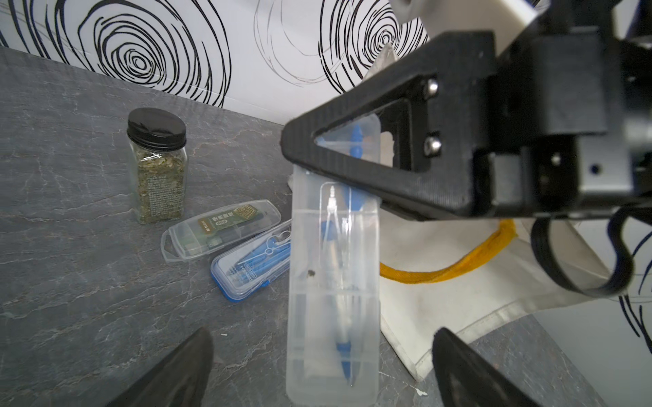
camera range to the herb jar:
201mm
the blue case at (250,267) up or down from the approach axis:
down
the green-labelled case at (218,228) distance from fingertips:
204mm
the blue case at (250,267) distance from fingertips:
172mm
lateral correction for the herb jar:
147mm to the left
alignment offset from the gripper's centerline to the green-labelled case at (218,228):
119mm to the left / 50mm down
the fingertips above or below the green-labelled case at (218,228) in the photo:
below
